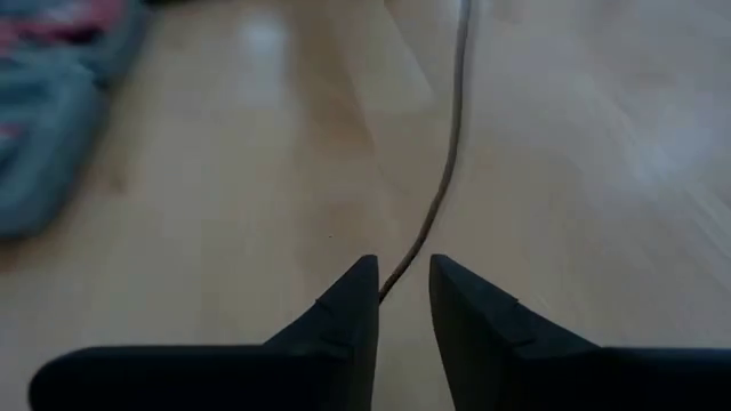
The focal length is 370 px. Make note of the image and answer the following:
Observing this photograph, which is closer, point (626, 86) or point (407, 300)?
point (407, 300)

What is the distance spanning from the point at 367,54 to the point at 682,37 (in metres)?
0.194

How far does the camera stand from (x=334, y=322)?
6.6 cm

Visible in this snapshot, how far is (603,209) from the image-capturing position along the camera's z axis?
0.506 feet

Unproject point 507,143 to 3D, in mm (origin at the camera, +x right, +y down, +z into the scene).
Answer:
(69, -32, 184)

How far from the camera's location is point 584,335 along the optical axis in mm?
124

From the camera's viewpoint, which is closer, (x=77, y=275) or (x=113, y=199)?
(x=77, y=275)

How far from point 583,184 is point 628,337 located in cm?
6.8

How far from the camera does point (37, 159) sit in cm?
17.6

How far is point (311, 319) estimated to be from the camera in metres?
0.067

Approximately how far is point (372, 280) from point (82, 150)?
0.214 metres

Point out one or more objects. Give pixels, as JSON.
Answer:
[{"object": "trailing strand", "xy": [446, 171]}]

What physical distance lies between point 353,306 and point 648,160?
167 mm

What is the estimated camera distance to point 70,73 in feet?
0.735

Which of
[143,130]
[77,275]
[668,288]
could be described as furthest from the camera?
[143,130]

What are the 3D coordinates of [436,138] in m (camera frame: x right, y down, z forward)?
(0.035, -0.035, 0.191)

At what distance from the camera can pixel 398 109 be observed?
0.210 metres

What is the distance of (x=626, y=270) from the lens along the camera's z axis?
13.6cm
